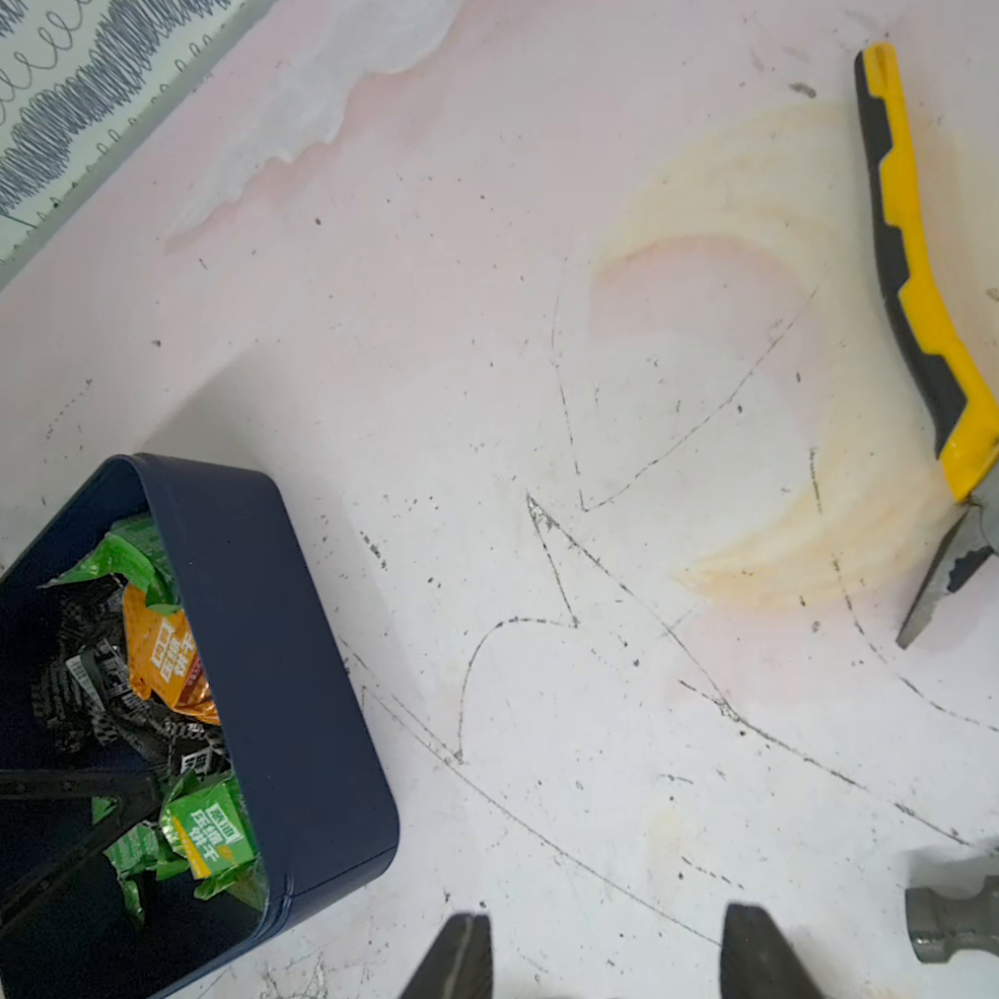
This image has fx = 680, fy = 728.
1. sideways and vertical correction to aim the gripper at the navy storage box at [83, 971]? In cm, please. A rough figure will do. Return JSON. Positive means right and up.
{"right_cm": -24, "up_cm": -21}
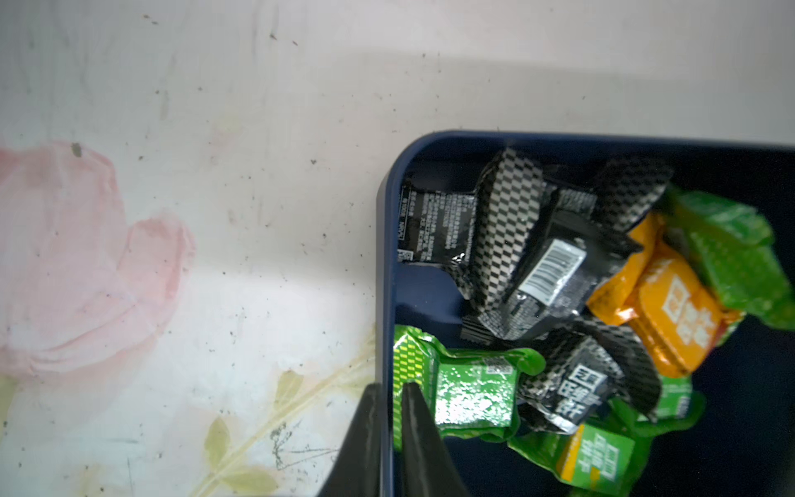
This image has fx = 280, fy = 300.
2. sideways and vertical correction to aim the gripper at the orange packet at [608, 306]? In cm, please. A rough figure will do. Return JSON. Positive means right and up.
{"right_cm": 10, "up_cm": 0}
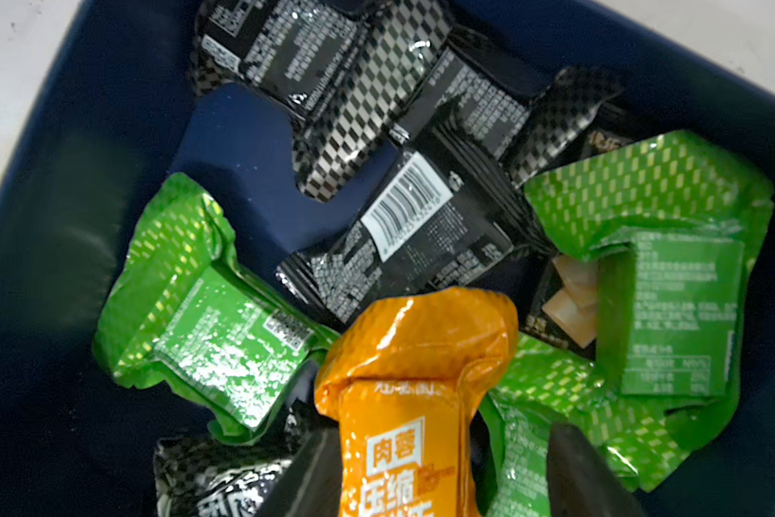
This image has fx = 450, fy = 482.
3. sideways and vertical correction to aim the gripper at the barcode at [417, 191]? In cm, please. A rough figure will do. Return JSON. Positive means right and up.
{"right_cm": -1, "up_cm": 4}
